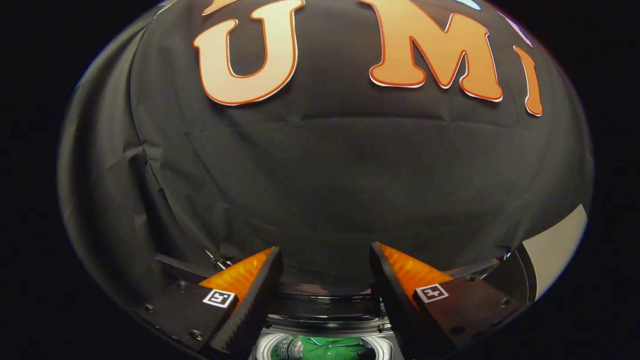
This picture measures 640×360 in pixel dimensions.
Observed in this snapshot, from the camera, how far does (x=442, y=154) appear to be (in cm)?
35.3

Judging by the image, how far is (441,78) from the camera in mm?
257

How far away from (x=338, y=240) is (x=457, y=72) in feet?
2.020

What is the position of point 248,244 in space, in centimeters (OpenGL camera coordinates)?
(-28.0, -29.3, -63.8)

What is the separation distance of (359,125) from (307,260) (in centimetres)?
55.9

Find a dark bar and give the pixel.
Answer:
[182,267]

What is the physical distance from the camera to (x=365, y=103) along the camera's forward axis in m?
0.327

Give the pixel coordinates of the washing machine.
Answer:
(325, 322)

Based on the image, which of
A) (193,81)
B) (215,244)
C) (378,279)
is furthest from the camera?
(215,244)

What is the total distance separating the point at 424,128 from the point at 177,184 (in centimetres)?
77.1

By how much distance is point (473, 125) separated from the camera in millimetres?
298

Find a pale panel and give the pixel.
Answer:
(555, 244)

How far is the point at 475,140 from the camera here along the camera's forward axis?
0.314m

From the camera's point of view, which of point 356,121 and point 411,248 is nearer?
point 356,121

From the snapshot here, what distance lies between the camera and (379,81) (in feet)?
0.962

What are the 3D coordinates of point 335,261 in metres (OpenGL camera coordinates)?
(0.052, -0.340, -0.599)

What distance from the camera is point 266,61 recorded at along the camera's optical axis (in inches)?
11.70

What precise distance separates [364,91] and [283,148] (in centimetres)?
22.9

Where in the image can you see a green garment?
[325,353]

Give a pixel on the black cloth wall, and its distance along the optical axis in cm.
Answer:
(325, 165), 41.8 cm

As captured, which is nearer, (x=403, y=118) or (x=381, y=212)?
(x=403, y=118)

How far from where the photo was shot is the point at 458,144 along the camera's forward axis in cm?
33.1
